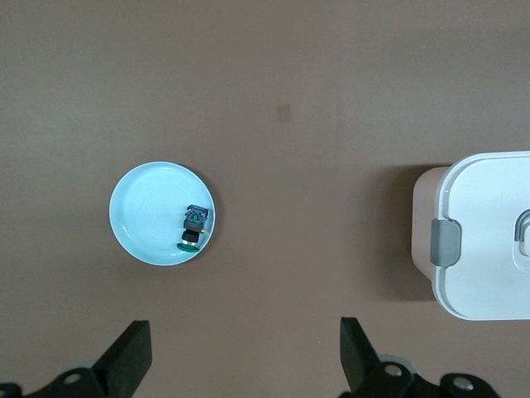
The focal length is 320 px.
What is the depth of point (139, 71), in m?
0.542
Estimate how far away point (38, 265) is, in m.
0.586
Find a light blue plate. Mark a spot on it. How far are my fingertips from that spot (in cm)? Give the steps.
Where the fingertips would meet: pixel (247, 323), depth ~ 16.4 cm
Light blue plate: pixel (151, 198), depth ~ 56.9 cm
Ahead = object depth - fingertip depth = 56.9 - 16.4 = 40.5 cm
Right of the fingertips ~ -19.5 cm
Down from the fingertips ~ -6.9 cm
Straight-line distance = sqrt(ahead**2 + right**2 + down**2) = sqrt(40.5**2 + (-19.5)**2 + (-6.9)**2) = 45.5 cm
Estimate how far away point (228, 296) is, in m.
0.598
